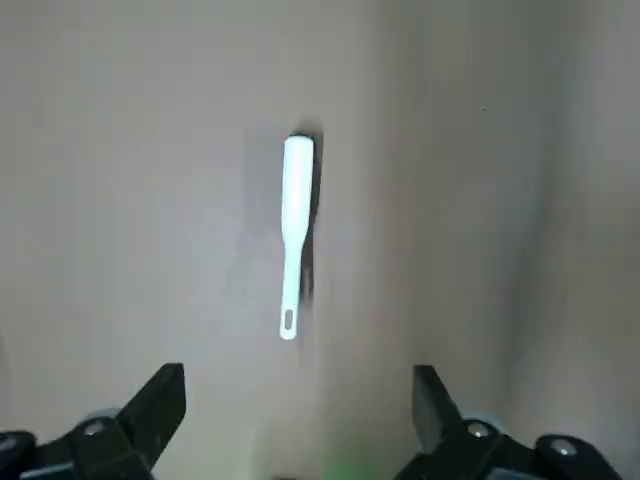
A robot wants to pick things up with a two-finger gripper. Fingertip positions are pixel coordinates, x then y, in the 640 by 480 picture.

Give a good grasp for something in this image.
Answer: [[277, 231], [313, 234]]

